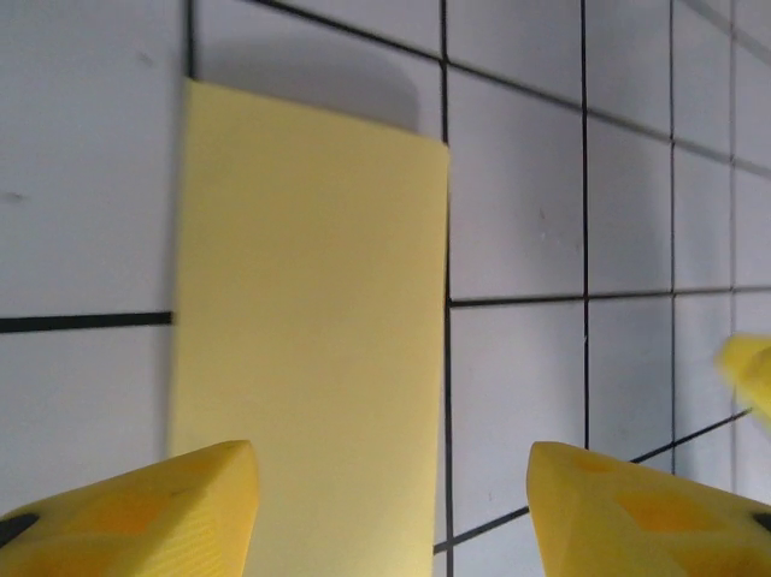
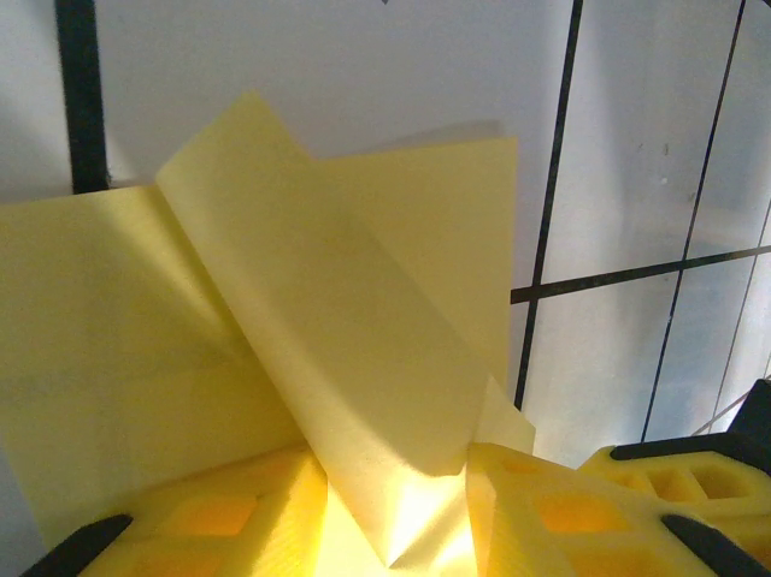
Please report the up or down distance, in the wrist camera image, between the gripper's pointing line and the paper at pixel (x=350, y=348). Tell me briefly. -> Approximately 2.9 cm up.
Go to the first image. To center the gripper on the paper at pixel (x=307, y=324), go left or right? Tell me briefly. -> Looks like left.
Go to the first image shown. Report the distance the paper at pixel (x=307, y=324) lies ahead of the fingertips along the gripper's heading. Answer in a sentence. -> I'd say 7.0 cm.
